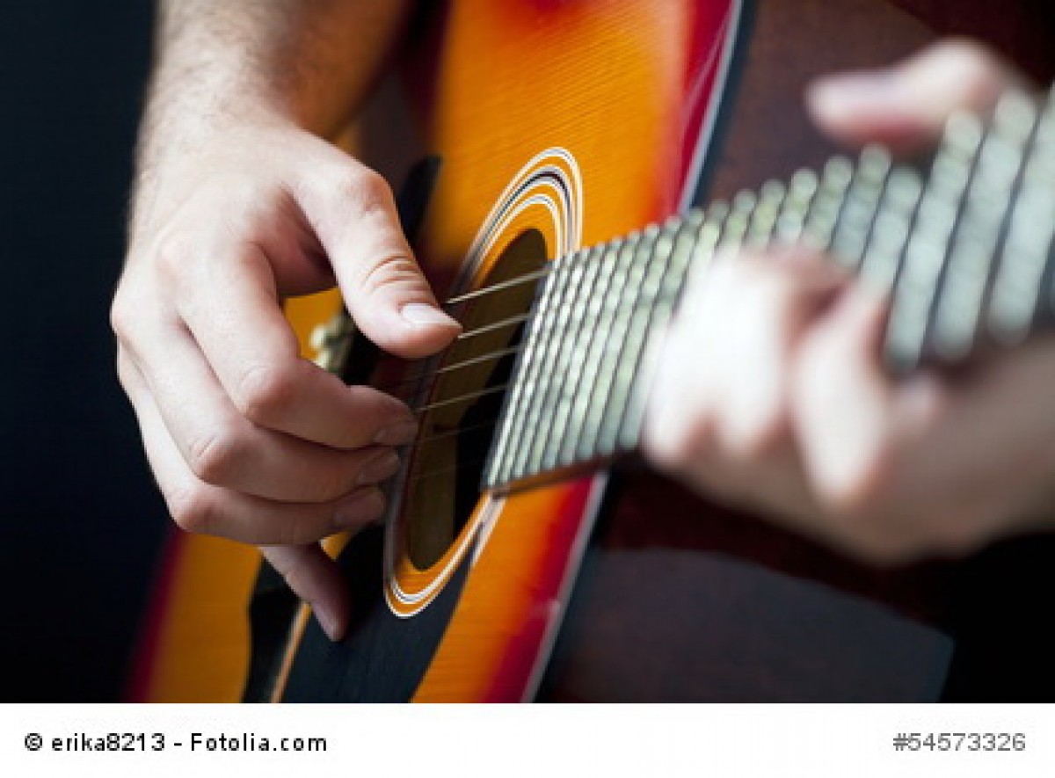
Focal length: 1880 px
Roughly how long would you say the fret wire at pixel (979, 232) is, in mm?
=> That's around 47 mm.
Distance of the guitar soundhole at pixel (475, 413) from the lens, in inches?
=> 18.9 in or so.
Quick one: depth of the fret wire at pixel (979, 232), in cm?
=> 32.2 cm, roughly.
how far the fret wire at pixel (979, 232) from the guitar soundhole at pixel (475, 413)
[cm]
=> Looks like 18.5 cm.
